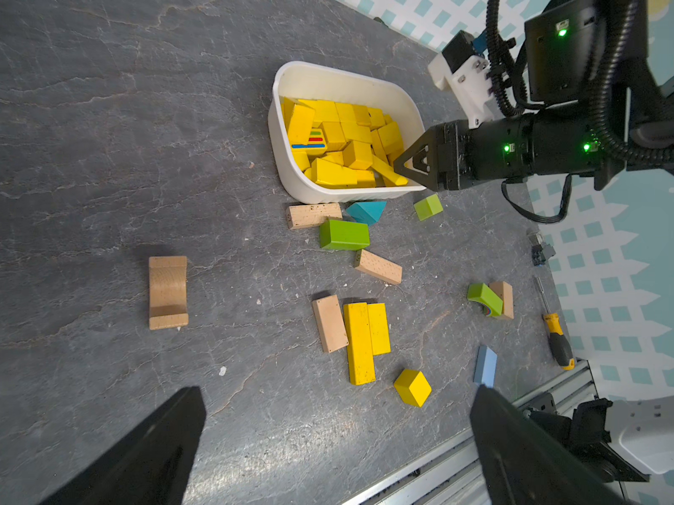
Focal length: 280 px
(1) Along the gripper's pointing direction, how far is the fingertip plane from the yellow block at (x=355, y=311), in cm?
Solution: 22.0
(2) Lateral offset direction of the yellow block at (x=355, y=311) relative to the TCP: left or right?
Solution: right
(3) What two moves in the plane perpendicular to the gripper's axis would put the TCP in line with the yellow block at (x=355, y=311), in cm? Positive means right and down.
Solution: (2.6, 14.2)
